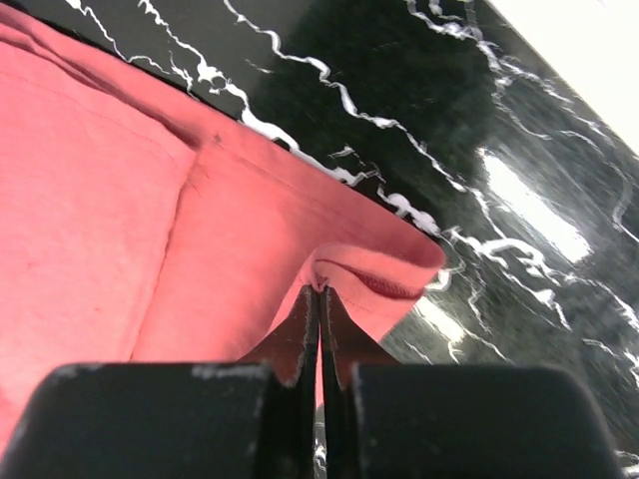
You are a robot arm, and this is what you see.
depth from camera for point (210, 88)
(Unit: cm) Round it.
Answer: 18 centimetres.
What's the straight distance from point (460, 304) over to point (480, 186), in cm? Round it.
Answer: 7 centimetres.
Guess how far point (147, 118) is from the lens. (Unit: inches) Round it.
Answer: 8 inches.
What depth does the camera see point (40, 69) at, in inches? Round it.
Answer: 8 inches.
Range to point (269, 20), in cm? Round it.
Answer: 16 centimetres.
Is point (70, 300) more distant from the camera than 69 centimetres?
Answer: No.
